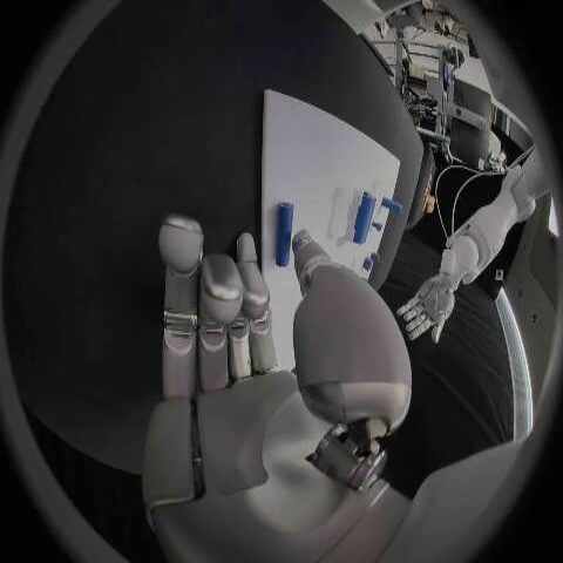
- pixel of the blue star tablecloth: not visible
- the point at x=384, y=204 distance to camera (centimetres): 26
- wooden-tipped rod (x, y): not in view
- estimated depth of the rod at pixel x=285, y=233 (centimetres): 14
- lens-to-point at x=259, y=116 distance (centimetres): 10
